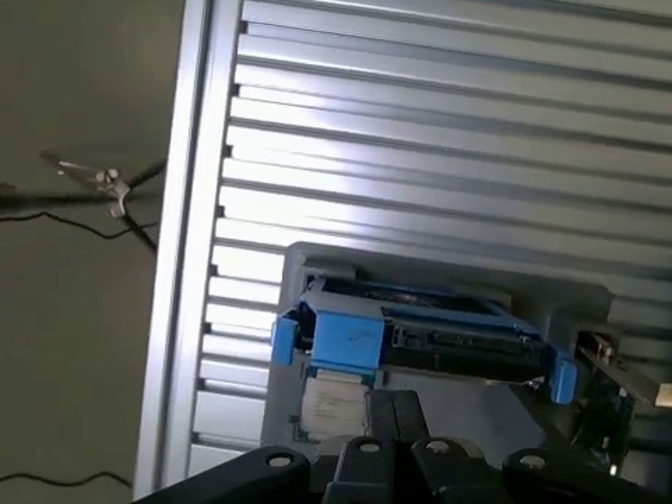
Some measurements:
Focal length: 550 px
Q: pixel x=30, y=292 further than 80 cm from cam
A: yes
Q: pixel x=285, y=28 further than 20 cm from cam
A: yes
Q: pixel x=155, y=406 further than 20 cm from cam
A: yes
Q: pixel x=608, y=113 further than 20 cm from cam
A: yes
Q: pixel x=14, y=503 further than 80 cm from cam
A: yes
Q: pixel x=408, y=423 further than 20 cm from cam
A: no
